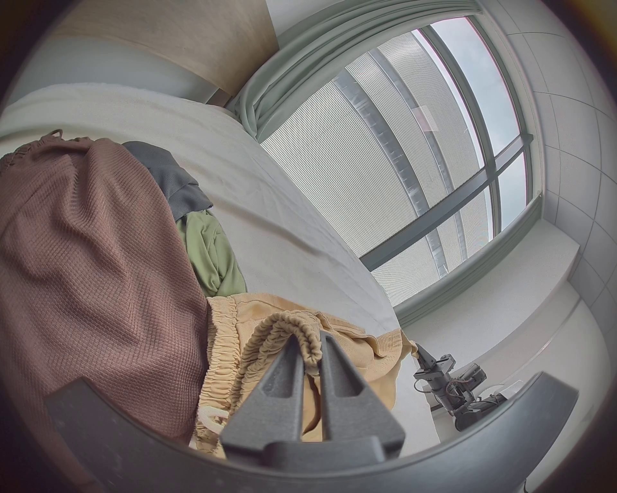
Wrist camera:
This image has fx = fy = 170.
Q: Looking at this photo, would you say point (404, 181) is nearer to the camera than point (315, 294)?
A: no
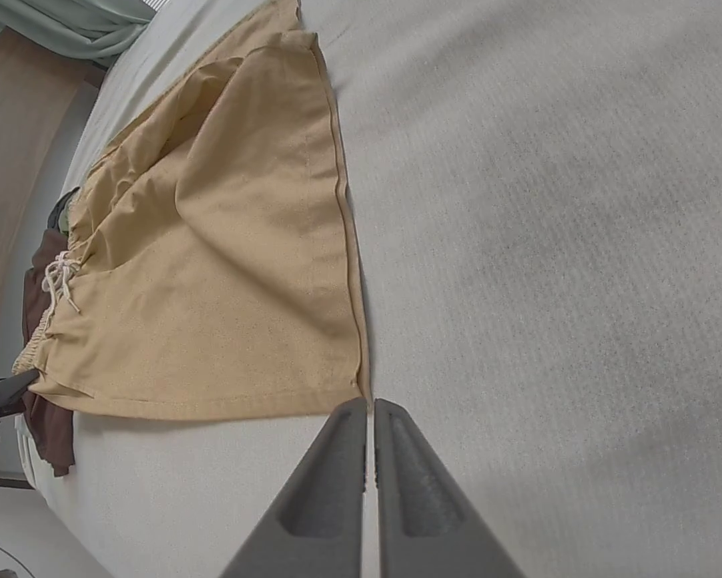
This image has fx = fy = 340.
Q: Looking at this photo, would you say point (512, 476) is nearer to the camera than point (217, 321)?
A: yes
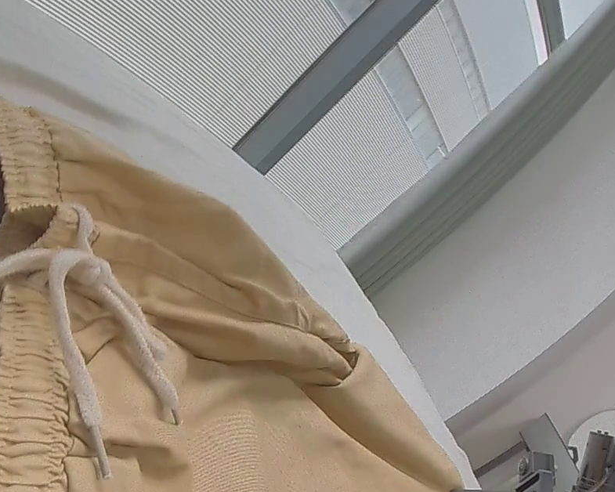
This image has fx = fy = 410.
Q: Looking at this photo, would you say point (146, 262) is nearer to the camera than point (229, 85)?
A: yes
